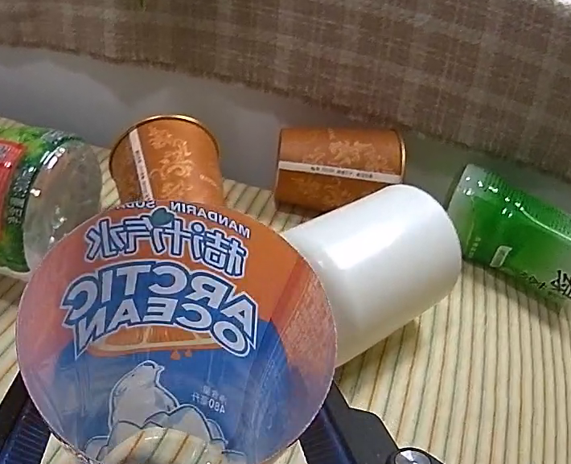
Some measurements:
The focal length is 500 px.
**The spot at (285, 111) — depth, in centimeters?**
36.5 cm

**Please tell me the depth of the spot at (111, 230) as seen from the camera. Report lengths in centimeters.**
10.1 cm

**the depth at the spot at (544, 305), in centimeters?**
31.7 cm

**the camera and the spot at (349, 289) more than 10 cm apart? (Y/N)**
Y

